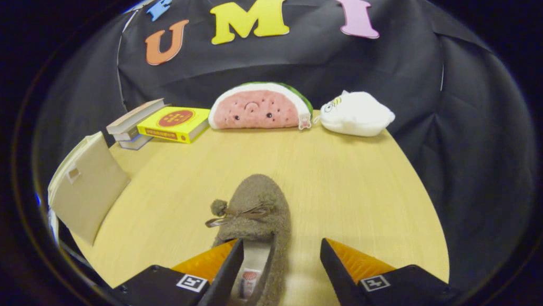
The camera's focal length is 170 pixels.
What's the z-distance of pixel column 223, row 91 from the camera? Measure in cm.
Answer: 73.8 cm
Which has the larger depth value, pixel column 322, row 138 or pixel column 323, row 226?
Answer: Pixel column 322, row 138
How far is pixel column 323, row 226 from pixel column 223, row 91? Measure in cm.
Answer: 76.5 cm
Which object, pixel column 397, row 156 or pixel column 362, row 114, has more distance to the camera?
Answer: Pixel column 362, row 114
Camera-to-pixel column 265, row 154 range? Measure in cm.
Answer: 37.9 cm
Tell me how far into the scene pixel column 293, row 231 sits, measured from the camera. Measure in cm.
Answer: 19.8 cm
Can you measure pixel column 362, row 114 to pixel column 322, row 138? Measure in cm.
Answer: 12.6 cm
